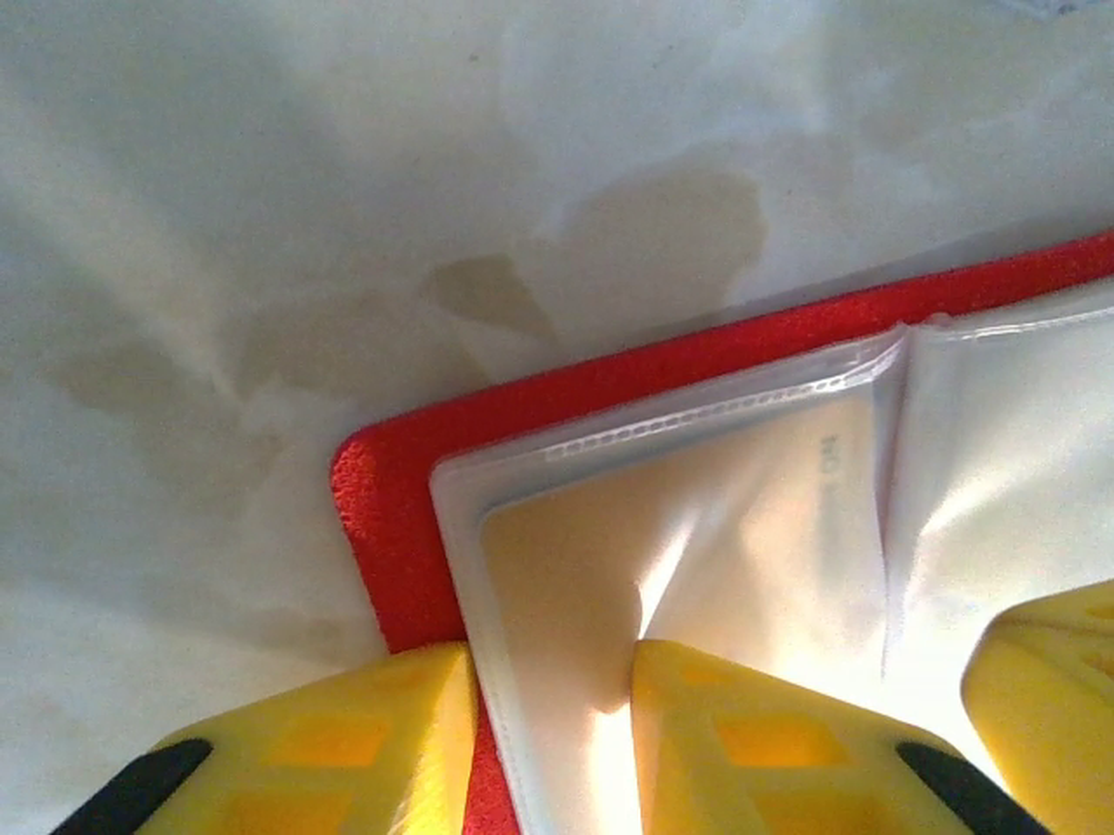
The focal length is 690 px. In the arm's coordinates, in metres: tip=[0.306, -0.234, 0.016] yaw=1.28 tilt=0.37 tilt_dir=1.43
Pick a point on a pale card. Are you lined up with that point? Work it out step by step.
Pale card: pixel (575, 574)
Spot straight below the gripper: (551, 673)
Gap right in the image ≈ 0.002 m
Gap up in the image ≈ 0.017 m
Image right, in the arm's axes = (cos(yaw), sin(yaw)) = (cos(1.28), sin(1.28)) = (0.287, 0.958)
Image up, in the arm's axes = (-sin(yaw), cos(yaw)) = (-0.958, 0.287)
Move = gap right · image right + gap up · image up = 0.002 · (0.287, 0.958) + 0.017 · (-0.958, 0.287) = (-0.016, 0.007) m
Target = tip + move = (0.306, -0.234) + (-0.016, 0.007) = (0.290, -0.227) m
Length of the move = √((-0.016)² + 0.007²) = 0.017 m
Lined up (within 0.02 m)? 0.017 < 0.02, so yes
